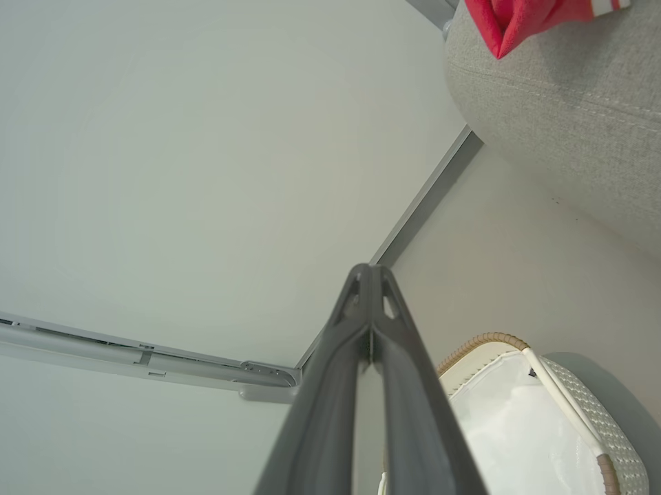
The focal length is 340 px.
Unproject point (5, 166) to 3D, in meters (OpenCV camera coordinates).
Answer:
(-0.562, -0.140, 0.604)

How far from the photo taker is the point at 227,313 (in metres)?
0.872

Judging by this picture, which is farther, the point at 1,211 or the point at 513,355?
the point at 1,211

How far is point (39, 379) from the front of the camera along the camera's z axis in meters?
0.689

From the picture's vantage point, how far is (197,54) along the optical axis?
55.7cm

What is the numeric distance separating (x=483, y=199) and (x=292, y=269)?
457mm

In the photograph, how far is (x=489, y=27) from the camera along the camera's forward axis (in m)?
0.177

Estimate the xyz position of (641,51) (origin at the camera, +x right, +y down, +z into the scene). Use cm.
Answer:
(15.7, -10.0, 15.2)

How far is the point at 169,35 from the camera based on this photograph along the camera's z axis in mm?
537

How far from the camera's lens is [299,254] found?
80.1 cm

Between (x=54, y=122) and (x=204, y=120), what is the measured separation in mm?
237

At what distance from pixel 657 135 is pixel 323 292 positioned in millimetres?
769

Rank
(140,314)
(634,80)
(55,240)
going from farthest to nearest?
1. (140,314)
2. (55,240)
3. (634,80)

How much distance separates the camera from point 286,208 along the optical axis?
0.731 metres

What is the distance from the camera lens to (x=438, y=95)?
63.9cm

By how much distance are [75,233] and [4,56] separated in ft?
1.036

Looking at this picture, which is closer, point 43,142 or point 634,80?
point 634,80

